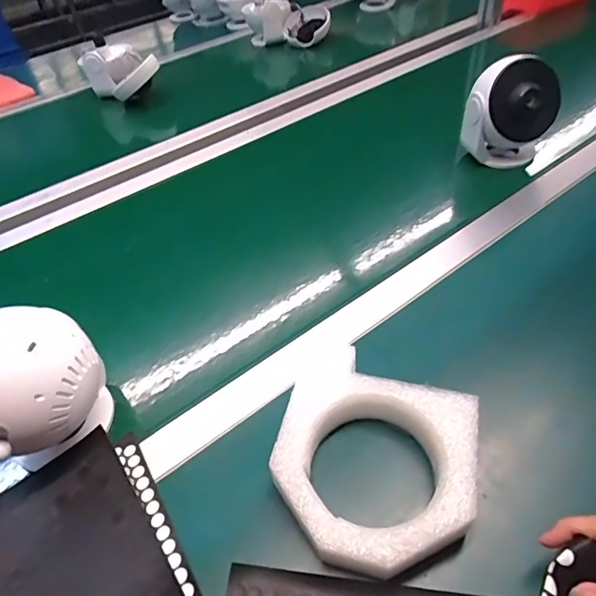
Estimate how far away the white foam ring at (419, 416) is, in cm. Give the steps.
Edge pixels: (352, 345), (352, 571)
True span ≈ 17.4 cm
Apparent span = 571 - 345 = 226 px
Focal length ≈ 460 px
Distance from the camera = focal length · true span / apparent span = 460 · 17.4 / 226 = 35.4 cm
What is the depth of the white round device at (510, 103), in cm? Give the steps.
Edge pixels: (510, 54), (510, 168)
True span ≈ 16.2 cm
Apparent span = 168 - 54 = 114 px
Distance from the camera = focal length · true span / apparent span = 460 · 16.2 / 114 = 65.4 cm
